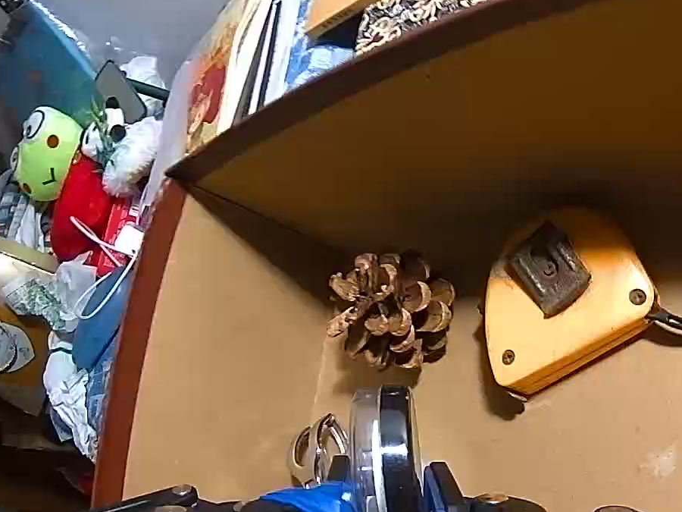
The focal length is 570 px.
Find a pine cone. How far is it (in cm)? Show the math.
Position in the image: (395, 307)
Edge pixels: (388, 366), (393, 252)
Apparent size = sqrt((393 - 388)**2 + (366 - 252)**2) = 114 px
Actual size ~ 4.6 cm
Distance from the camera = focal length * actual size / apparent size = 570 * 4.6 / 114 = 23.0 cm
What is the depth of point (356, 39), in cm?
40.1
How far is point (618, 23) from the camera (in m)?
0.112
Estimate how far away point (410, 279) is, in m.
0.226
